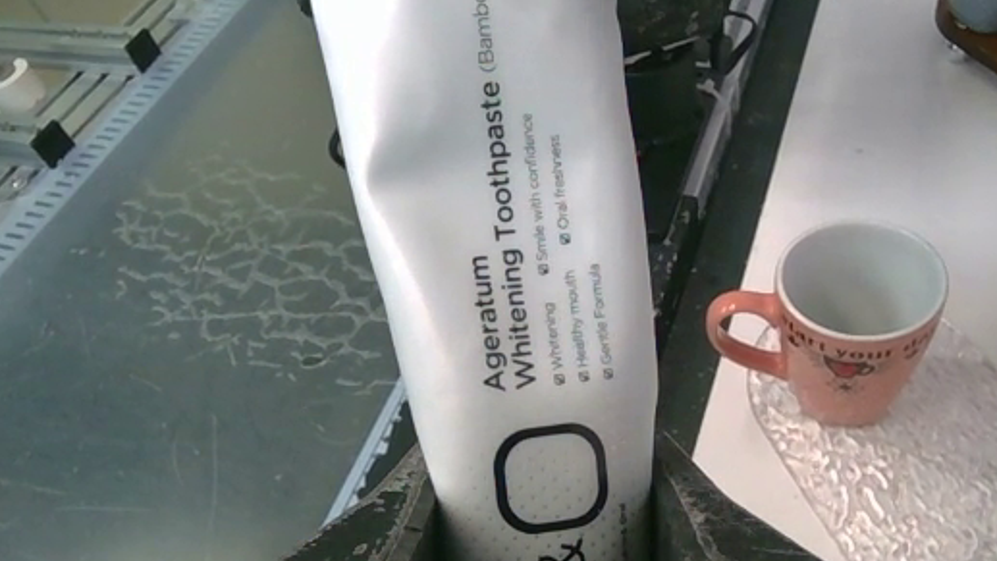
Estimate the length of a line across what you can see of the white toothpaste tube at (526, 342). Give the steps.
Physical size ≈ 3.4 cm
Opposite edges: (399, 355), (652, 330)
Size in the image = sqrt((652 - 399)^2 + (355 - 330)^2) = 254 px
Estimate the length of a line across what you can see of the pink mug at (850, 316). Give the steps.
Physical size ≈ 7.0 cm
Opposite edges: (778, 266), (917, 363)
Size in the image = sqrt((917 - 778)^2 + (363 - 266)^2) = 169 px
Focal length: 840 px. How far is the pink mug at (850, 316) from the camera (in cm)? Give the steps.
Depth = focal length * physical size / size in the image = 840 * 7.0 / 169 = 34.8 cm
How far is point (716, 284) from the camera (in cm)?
48.2
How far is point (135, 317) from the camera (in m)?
0.532
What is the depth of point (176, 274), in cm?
54.9
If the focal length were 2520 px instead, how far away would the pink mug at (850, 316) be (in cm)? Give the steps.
Depth = focal length * physical size / size in the image = 2520 * 7.0 / 169 = 104.4 cm
